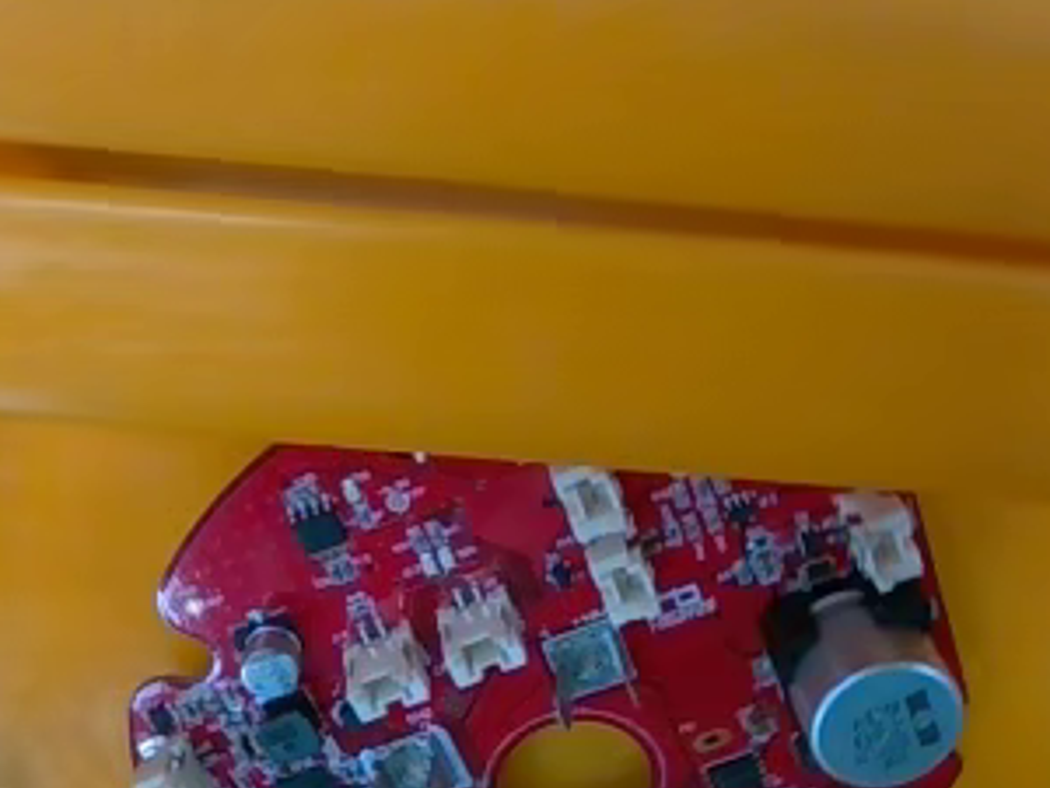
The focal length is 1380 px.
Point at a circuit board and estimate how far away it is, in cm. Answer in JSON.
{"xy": [351, 646], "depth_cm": 15.0}
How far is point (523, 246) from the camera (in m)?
0.085
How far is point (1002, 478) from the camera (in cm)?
8.9
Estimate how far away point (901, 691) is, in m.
0.137
